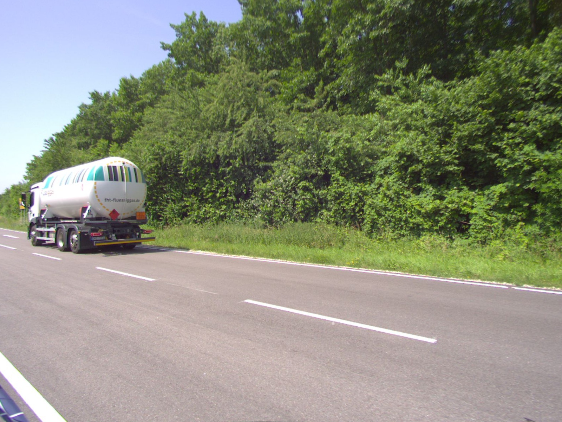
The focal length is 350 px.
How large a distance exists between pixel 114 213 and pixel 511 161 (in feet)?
41.5

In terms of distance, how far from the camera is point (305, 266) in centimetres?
993

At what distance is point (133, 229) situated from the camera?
13.0 metres

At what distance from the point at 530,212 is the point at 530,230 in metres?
0.79

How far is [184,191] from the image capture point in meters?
23.0

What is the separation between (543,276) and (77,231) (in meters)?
14.2

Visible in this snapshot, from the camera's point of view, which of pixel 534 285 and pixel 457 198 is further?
pixel 457 198

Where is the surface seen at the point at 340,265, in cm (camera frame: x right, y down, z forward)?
(172, 152, 1022)

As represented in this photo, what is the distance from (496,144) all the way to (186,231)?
574 inches

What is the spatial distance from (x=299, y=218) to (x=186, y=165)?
8260mm

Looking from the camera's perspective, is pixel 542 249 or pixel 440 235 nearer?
pixel 542 249

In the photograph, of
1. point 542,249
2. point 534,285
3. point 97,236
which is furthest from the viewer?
point 97,236

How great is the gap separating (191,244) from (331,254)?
8.11m

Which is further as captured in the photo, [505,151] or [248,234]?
[248,234]

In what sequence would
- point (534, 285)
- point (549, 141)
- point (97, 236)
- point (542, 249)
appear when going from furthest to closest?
point (97, 236), point (549, 141), point (542, 249), point (534, 285)

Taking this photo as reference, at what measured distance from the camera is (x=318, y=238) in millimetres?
13026

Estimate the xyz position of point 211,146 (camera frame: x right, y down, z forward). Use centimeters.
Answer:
(-391, -353, 1951)

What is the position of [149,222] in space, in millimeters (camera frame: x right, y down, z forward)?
(-4590, 378, 11986)

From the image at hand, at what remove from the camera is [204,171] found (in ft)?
67.6

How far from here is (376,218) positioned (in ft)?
45.7

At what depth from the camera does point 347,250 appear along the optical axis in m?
12.3

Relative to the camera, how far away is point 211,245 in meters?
14.7

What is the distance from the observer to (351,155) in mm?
15008
